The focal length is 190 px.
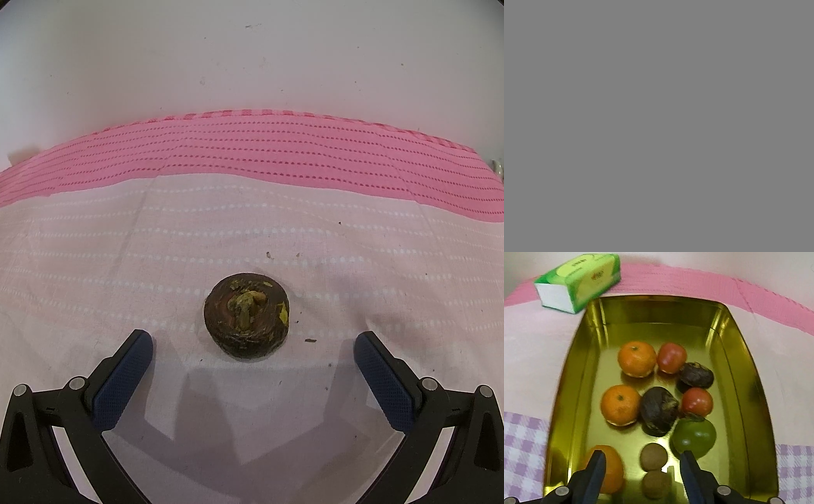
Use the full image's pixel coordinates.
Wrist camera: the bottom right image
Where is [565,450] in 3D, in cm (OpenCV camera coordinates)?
(-7.8, 5.9, 13.3)

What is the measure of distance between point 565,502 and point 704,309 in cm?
24.5

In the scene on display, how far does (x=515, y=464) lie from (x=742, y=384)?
25.5cm

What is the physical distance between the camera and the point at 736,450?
16.3cm

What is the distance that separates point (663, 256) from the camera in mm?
371

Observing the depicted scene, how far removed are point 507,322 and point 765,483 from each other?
18.16 inches

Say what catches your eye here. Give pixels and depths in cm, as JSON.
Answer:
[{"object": "gold tray", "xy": [571, 389], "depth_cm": 15.9}, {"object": "red tomato", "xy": [671, 357], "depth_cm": 19.1}, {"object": "green fruit", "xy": [694, 438], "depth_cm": 13.9}, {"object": "larger dark fruit", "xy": [659, 410], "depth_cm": 14.7}, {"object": "green tissue box", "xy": [580, 281], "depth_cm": 23.9}, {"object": "dark round fruit", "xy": [696, 374], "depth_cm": 17.7}]

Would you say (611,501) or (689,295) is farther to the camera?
(689,295)

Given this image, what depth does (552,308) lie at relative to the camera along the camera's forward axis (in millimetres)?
278

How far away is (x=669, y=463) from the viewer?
15.3 centimetres

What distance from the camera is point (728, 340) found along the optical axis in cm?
21.9

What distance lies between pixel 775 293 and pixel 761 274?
64mm

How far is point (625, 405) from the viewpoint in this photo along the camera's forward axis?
15.3 cm

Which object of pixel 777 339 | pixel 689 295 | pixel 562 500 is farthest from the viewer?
pixel 689 295

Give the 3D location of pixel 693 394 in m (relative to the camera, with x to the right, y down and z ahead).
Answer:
(0.031, 0.014, 0.165)

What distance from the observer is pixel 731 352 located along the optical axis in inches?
8.39

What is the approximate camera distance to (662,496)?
0.135 m

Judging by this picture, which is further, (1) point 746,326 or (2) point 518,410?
(1) point 746,326
